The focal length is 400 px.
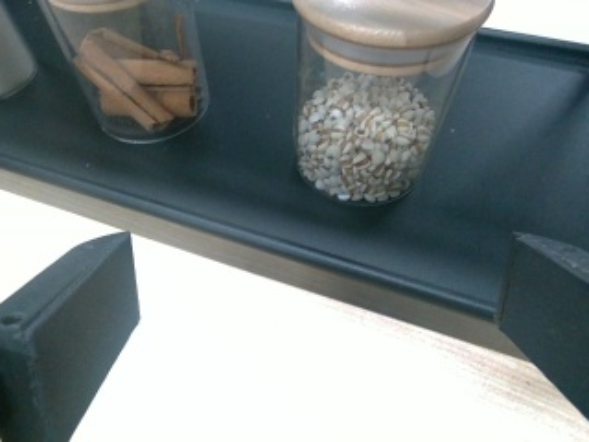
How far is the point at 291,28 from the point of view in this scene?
0.894 feet

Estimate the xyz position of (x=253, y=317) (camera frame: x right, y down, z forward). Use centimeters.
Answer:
(-1.7, 4.0, 16.6)

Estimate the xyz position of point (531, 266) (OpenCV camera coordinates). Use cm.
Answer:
(4.9, 0.9, 8.4)

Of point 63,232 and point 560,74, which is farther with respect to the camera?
point 560,74

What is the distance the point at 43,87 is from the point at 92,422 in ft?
0.65

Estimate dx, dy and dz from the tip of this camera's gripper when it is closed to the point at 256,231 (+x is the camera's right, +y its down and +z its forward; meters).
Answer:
(-0.022, -0.002, 0.064)

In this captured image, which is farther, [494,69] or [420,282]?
[494,69]

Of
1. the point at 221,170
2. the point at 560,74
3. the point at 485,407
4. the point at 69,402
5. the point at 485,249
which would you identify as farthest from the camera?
the point at 560,74

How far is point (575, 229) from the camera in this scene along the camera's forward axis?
0.18m

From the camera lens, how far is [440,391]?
0.15 meters

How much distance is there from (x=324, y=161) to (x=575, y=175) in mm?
126

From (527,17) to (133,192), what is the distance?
11.95 inches

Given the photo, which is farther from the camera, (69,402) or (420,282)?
(420,282)

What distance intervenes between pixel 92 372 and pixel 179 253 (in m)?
0.11

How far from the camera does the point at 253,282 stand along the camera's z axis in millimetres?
175

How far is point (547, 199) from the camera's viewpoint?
0.618 ft

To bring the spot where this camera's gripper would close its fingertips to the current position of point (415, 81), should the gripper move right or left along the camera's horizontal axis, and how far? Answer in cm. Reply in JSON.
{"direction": "right", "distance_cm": 3.5}

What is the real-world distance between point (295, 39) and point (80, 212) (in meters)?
0.17

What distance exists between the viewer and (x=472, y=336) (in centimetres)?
15.9

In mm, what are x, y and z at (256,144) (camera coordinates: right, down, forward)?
(-20, -40, 208)

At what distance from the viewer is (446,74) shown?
5.38 inches

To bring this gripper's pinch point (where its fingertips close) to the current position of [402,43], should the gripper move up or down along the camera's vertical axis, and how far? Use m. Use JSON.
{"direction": "up", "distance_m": 0.058}

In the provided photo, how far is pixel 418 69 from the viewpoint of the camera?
0.13 metres

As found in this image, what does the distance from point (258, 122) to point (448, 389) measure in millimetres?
155

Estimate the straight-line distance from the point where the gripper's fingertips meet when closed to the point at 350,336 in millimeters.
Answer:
66

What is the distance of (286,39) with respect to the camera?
0.870 ft

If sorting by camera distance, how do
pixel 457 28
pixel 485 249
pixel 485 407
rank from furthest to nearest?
pixel 485 249 → pixel 485 407 → pixel 457 28
